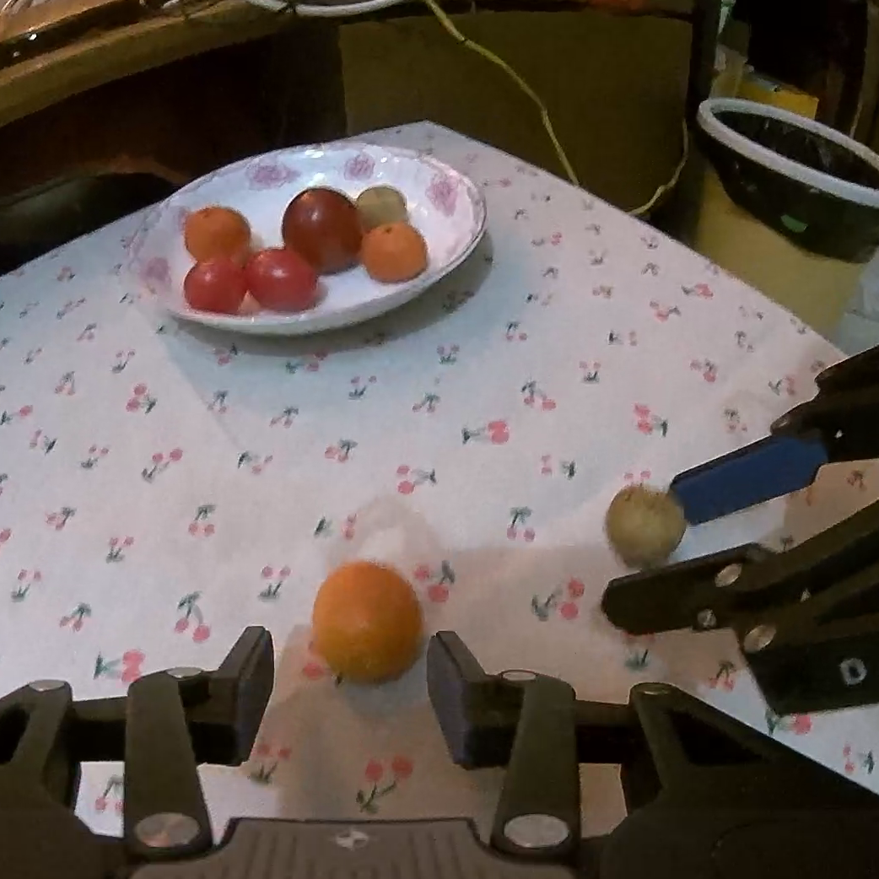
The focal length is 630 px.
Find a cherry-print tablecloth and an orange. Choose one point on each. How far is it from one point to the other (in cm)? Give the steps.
Cherry-print tablecloth: pixel (91, 452), depth ~ 25.3 cm
Orange: pixel (368, 623), depth ~ 15.9 cm
Difference across the image ~ 12.6 cm
Depth difference = 25.3 - 15.9 = 9.4 cm
Distance = sqrt(difference across the image**2 + depth difference**2) = sqrt(12.6**2 + 9.4**2) = 15.7 cm
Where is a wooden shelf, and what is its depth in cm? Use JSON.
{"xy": [7, 107], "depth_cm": 28.0}
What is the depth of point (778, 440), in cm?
15.1
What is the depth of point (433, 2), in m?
0.369
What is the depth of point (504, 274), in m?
0.300
